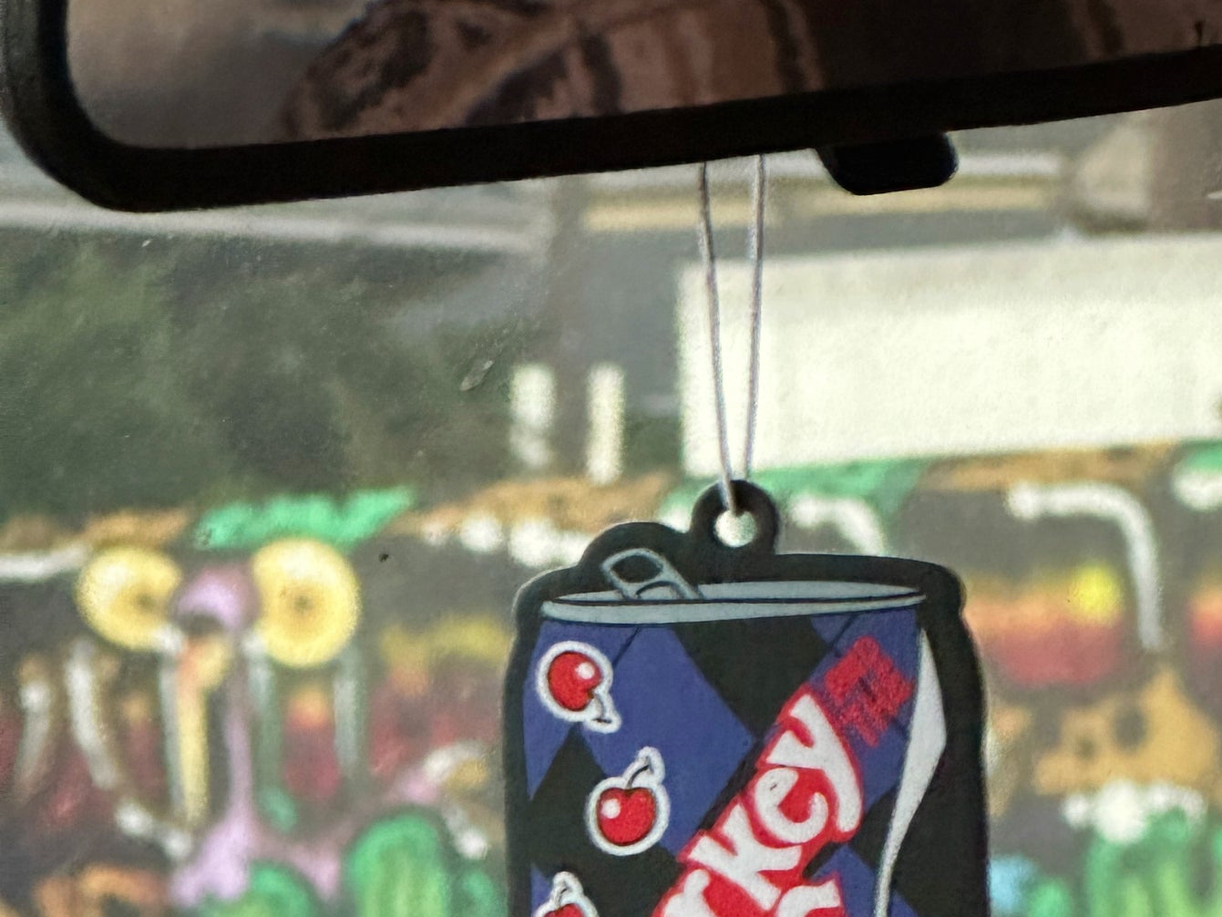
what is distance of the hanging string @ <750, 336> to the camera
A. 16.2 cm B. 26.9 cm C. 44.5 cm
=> C
